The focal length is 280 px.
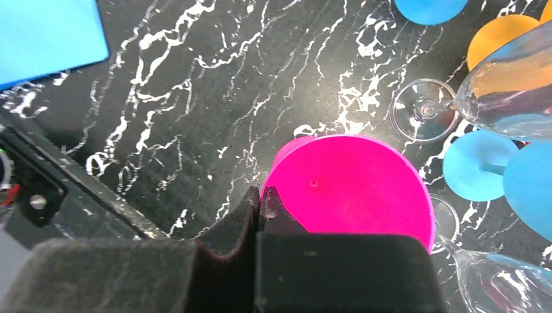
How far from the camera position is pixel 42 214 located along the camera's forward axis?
0.38 m

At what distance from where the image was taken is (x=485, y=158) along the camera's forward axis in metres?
0.29

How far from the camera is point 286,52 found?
311 mm

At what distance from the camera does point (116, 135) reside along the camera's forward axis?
1.163ft

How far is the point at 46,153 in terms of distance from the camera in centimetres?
37.4

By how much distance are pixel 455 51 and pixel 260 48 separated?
20.4cm

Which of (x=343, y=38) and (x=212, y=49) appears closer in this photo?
(x=343, y=38)

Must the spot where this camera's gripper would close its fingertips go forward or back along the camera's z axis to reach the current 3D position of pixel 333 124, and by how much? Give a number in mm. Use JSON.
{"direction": "forward", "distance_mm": 162}

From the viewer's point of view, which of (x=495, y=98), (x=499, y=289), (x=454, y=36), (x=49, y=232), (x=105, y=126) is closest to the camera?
(x=495, y=98)

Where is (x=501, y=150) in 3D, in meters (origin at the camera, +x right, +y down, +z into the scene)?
(0.229, -0.009, 0.284)

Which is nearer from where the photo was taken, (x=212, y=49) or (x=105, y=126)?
(x=212, y=49)

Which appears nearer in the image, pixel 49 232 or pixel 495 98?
pixel 495 98

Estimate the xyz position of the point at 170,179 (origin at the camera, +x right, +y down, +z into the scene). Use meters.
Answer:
(-0.132, 0.025, 0.349)

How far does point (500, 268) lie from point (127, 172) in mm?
379

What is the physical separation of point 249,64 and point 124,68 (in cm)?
15.9

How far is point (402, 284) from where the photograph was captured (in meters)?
0.03

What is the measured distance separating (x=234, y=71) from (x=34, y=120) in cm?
28.4

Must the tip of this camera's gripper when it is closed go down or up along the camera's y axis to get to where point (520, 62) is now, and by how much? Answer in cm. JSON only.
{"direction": "up", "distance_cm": 5.9}

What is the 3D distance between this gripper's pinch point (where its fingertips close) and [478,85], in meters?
0.14

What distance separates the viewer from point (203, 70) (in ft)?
1.08

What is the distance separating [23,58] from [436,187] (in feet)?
1.70

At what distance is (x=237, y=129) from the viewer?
1.079 feet

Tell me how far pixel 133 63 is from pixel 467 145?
390 millimetres

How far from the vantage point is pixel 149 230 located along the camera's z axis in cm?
36.3

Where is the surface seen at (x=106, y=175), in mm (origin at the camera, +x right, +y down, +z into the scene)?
(-220, 20, 363)

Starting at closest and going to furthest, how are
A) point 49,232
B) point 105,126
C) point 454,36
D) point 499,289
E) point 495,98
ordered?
1. point 495,98
2. point 499,289
3. point 454,36
4. point 105,126
5. point 49,232

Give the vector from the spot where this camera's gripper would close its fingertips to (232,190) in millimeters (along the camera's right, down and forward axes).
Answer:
(-44, 20, 188)
